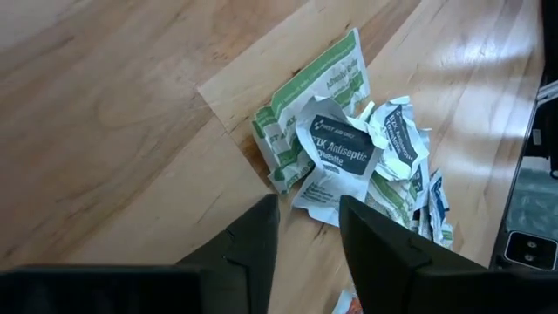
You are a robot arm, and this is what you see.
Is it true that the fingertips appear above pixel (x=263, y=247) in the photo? yes
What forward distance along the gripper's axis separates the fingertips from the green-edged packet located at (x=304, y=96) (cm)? 1.5
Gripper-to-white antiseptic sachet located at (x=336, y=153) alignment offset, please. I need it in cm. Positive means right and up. (1.4, 1.7)
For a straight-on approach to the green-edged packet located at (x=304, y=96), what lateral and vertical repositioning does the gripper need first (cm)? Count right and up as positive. (-0.1, 4.1)
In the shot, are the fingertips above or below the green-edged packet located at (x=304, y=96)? below
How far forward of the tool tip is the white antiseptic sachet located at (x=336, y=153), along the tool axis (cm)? 1.8
